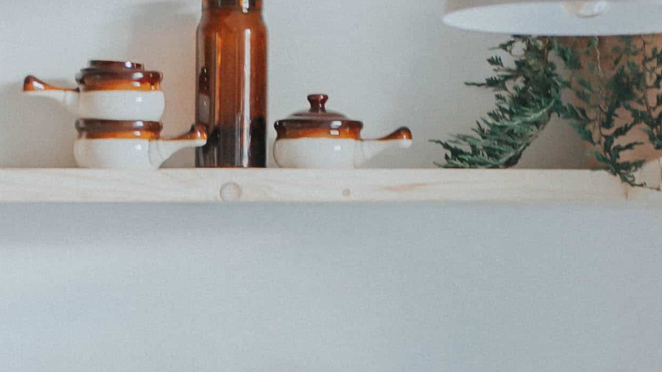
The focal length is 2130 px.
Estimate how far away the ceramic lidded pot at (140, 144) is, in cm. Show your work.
Opposite edges: (75, 137), (205, 142)
True size ≈ 18.3 cm
Apparent size = √((205 - 75)² + (142 - 137)²) = 130 px
Depth = focal length · true size / apparent size = 2130 · 18.3 / 130 = 299.8 cm
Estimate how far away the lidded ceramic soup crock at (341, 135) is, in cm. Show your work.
Opposite edges: (274, 130), (411, 130)
True size ≈ 19.4 cm
Apparent size = 411 - 274 = 137 px
Depth = focal length · true size / apparent size = 2130 · 19.4 / 137 = 301.6 cm
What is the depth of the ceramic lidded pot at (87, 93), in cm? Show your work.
Opposite edges: (22, 87), (163, 91)
True size ≈ 20.0 cm
Apparent size = √((163 - 22)² + (91 - 87)²) = 141 px
Depth = focal length · true size / apparent size = 2130 · 20.0 / 141 = 302.1 cm
